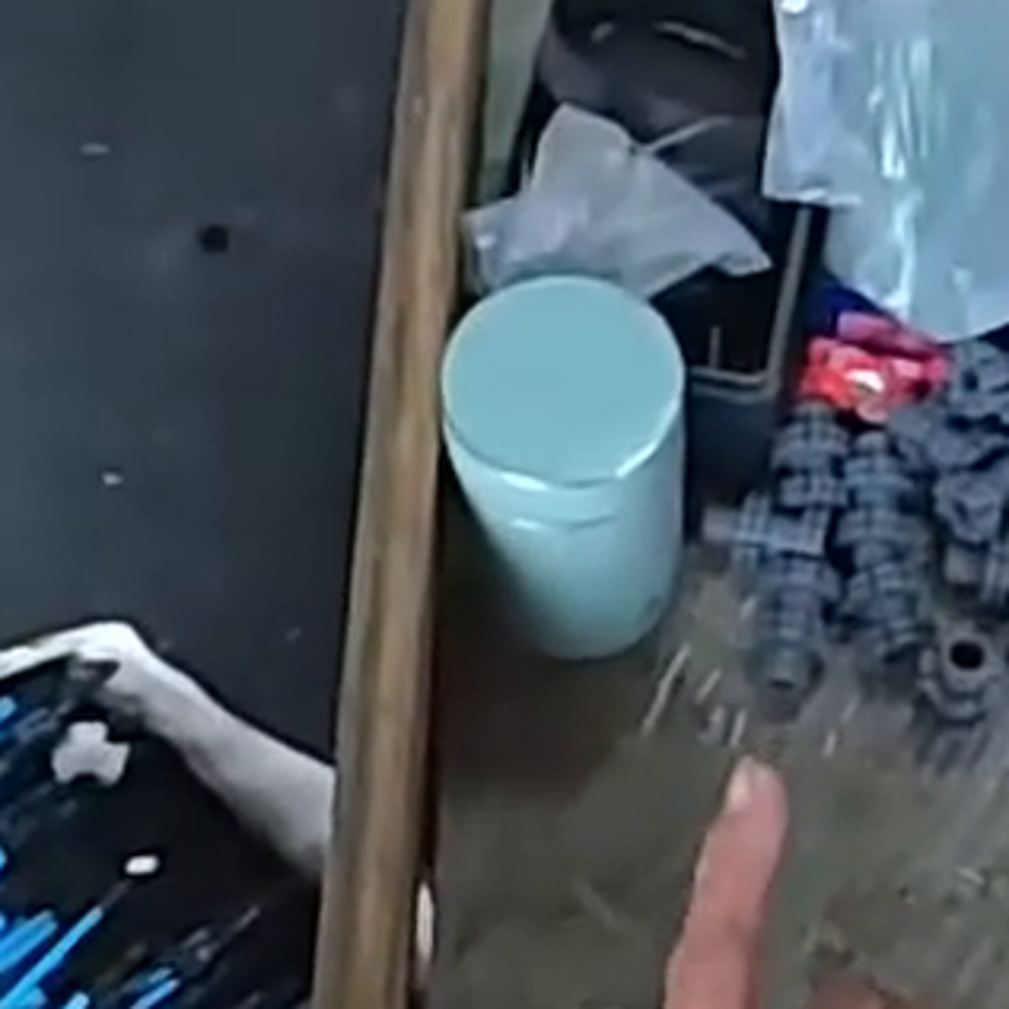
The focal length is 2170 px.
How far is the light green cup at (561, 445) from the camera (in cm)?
62.5
